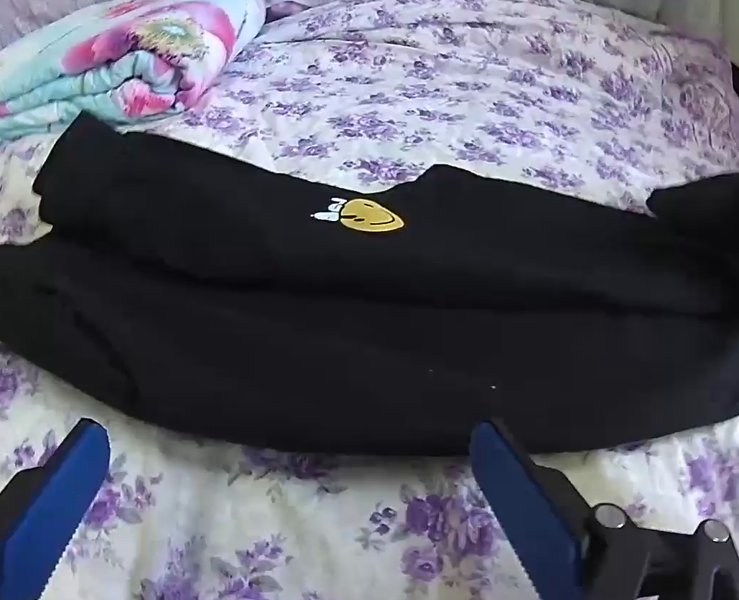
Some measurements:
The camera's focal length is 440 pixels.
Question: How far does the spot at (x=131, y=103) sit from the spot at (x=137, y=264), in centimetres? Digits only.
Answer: 29.1

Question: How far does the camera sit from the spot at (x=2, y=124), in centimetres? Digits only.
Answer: 37.6

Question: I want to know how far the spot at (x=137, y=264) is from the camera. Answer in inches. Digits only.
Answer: 8.4

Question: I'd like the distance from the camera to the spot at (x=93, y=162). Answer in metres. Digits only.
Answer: 0.221

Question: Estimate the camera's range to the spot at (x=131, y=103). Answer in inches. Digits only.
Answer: 15.3

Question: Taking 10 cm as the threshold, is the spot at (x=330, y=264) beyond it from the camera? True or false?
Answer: True

